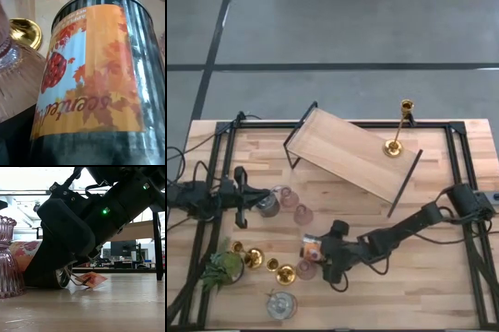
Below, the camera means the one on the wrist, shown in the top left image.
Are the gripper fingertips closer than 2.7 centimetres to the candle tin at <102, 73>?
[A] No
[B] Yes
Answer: [A]
